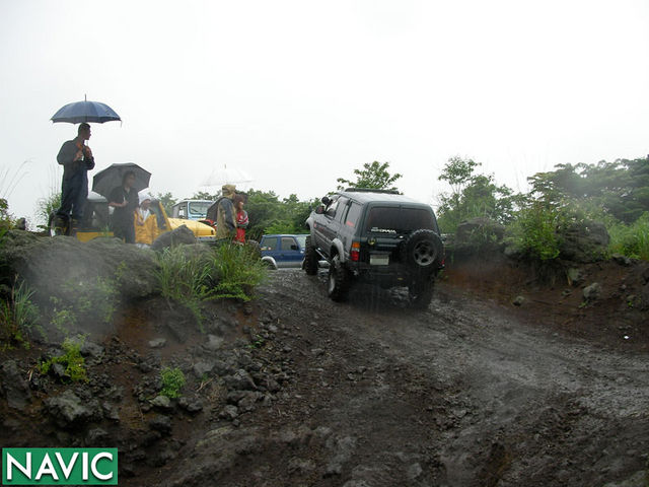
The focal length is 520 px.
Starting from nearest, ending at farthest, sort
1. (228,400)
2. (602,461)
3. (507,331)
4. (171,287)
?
(602,461) → (228,400) → (171,287) → (507,331)

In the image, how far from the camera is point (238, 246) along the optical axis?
801 centimetres

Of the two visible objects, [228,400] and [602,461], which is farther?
[228,400]

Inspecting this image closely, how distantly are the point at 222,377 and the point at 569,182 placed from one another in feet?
51.9

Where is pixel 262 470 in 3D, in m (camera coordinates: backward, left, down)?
(-4.65, 0.56, 2.02)

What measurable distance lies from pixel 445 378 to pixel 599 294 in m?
4.12

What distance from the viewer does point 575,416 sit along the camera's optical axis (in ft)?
17.0

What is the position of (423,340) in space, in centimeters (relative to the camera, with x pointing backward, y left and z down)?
(-792, -150, 147)

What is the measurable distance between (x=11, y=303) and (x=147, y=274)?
1599 mm

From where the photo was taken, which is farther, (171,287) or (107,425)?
(171,287)

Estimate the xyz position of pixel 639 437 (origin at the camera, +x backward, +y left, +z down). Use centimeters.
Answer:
(-439, -264, 163)

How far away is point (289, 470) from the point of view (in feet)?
15.3

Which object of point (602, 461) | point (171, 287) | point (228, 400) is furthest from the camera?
point (171, 287)

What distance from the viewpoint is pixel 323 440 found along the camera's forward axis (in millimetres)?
5078

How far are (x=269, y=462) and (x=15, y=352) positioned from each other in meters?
2.64

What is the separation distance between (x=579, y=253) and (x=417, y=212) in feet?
11.0

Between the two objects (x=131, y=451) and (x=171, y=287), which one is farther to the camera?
(x=171, y=287)

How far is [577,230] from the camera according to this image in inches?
408

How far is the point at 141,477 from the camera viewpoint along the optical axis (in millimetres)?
4562

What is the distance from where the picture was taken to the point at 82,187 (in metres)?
8.28

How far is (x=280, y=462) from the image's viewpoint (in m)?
4.77

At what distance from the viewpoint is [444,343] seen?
784cm

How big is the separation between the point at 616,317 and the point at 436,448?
4.90 m
